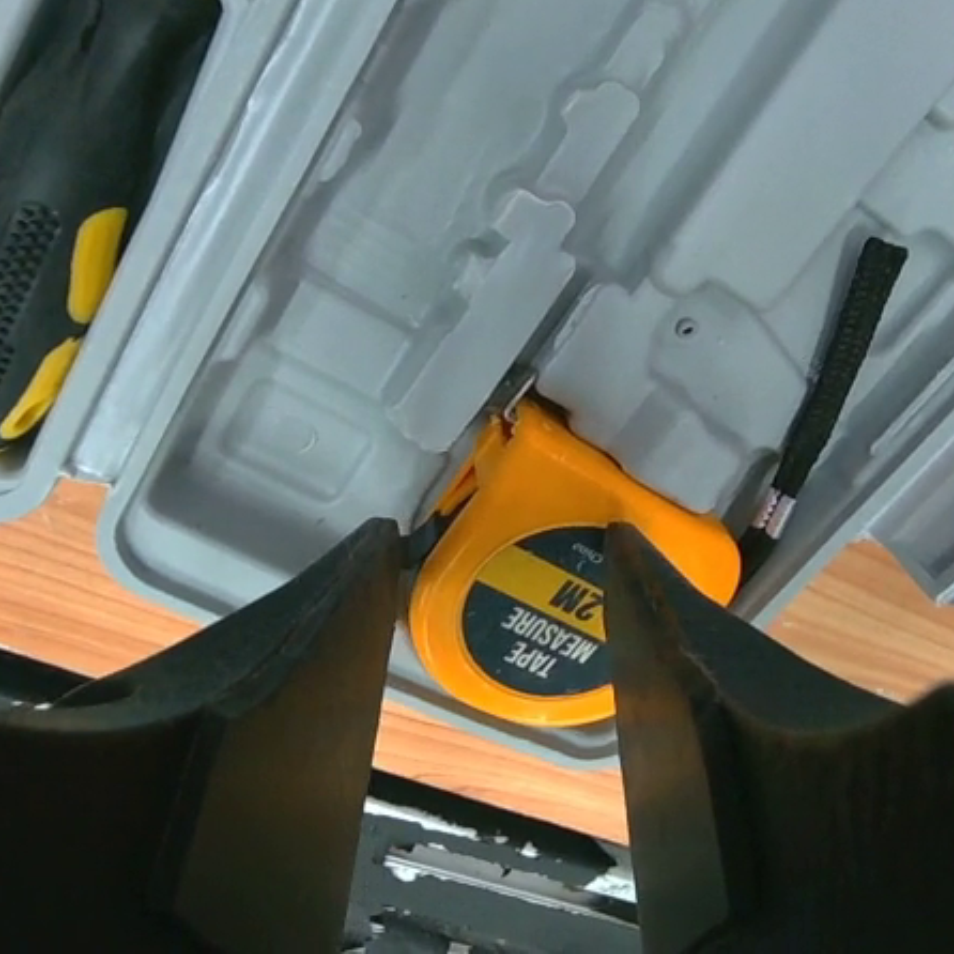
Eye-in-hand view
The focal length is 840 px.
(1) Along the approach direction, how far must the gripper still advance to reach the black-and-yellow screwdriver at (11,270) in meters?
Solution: about 0.011 m
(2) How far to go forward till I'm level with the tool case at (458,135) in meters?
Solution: about 0.041 m
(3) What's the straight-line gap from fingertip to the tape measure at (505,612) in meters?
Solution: about 0.015 m
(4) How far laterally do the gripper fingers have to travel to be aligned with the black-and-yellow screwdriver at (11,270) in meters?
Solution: left 0.067 m
